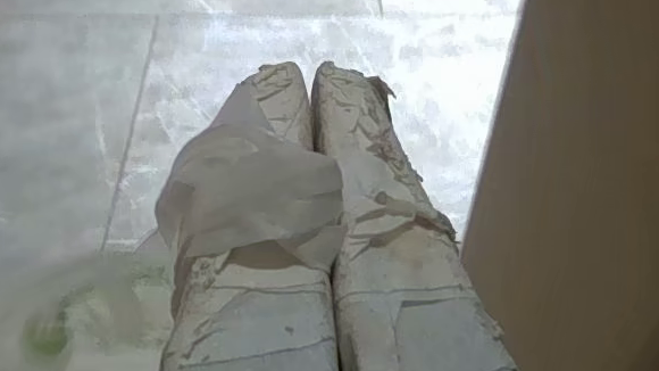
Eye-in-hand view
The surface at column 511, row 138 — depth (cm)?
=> 36.3 centimeters
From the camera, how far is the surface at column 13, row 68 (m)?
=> 1.209 meters
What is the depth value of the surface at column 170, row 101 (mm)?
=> 1168 millimeters
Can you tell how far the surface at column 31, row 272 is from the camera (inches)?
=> 37.3 inches
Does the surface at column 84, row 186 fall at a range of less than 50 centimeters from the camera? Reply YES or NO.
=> NO
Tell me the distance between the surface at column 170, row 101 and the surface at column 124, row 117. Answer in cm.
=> 8.0 centimeters
